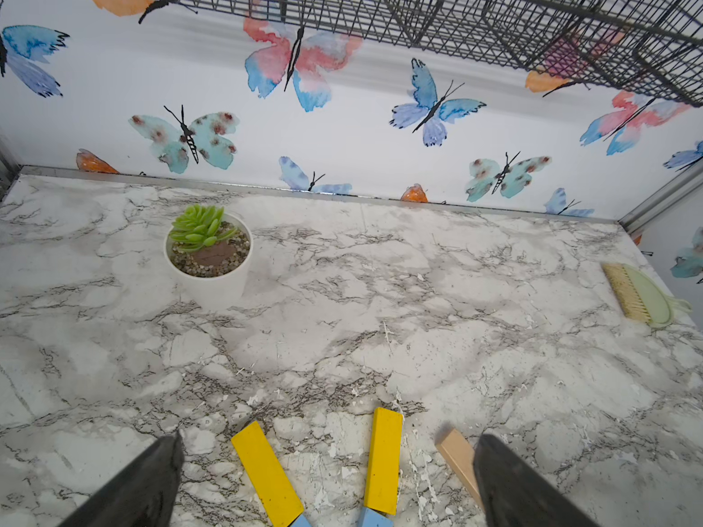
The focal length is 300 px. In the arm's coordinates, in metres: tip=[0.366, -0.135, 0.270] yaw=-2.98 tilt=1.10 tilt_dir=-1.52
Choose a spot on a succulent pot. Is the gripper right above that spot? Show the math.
Succulent pot: at (210, 254)
Spot straight below the gripper: (269, 486)
Offset right in the picture ≈ -0.086 m
Offset up in the picture ≈ 0.190 m
Picture right, in the arm's axes = (cos(yaw), sin(yaw)) = (cos(-2.98), sin(-2.98)) = (-0.987, -0.161)
Picture up, in the arm's axes = (-sin(yaw), cos(yaw)) = (0.161, -0.987)
Move = offset right · picture right + offset up · picture up = -0.086 · (-0.987, -0.161) + 0.190 · (0.161, -0.987) = (0.115, -0.174) m
New position = tip + move = (0.366, -0.135) + (0.115, -0.174) = (0.481, -0.309) m
Length of the move = √(0.115² + (-0.174)²) = 0.209 m
Lined up (within 0.02 m)? 0.209 ≥ 0.02, so no
